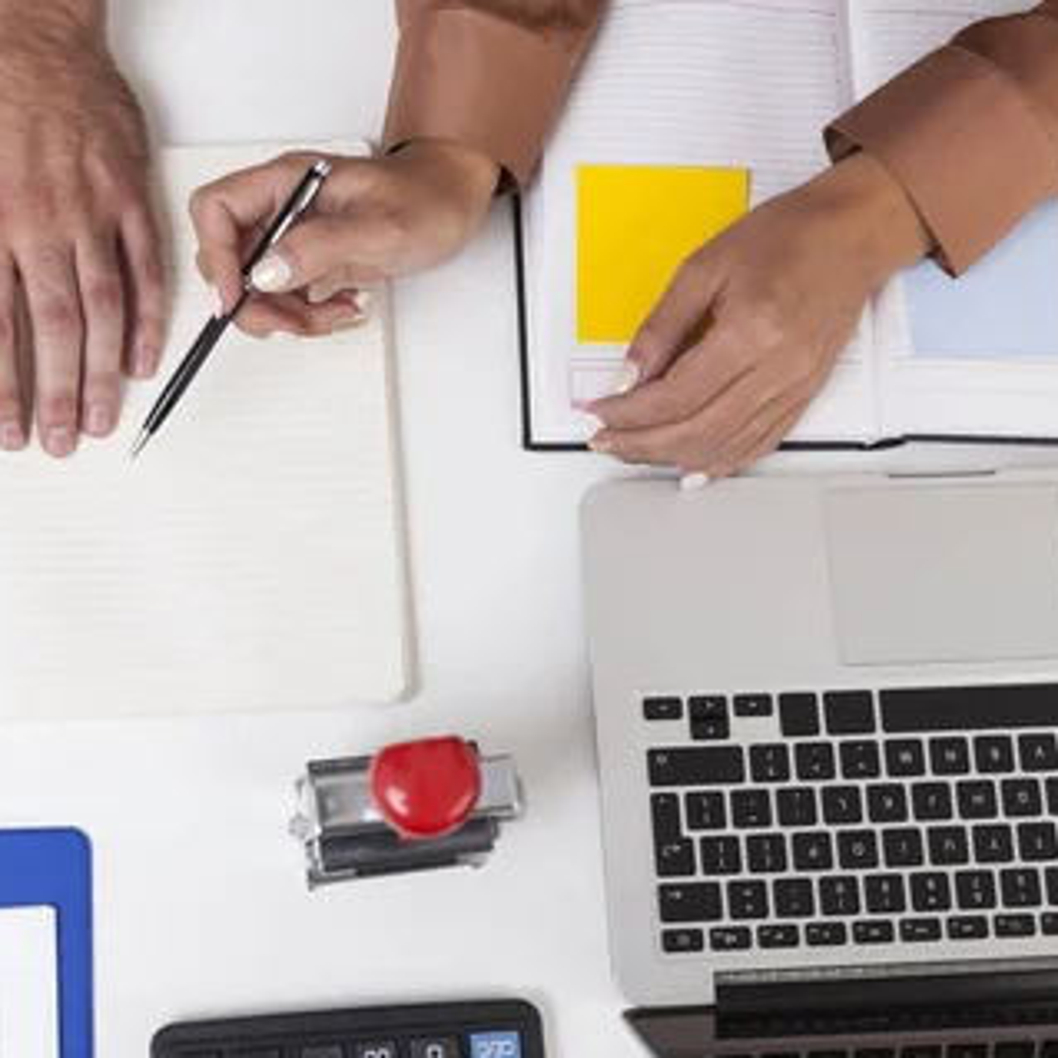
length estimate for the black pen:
14.1 cm.
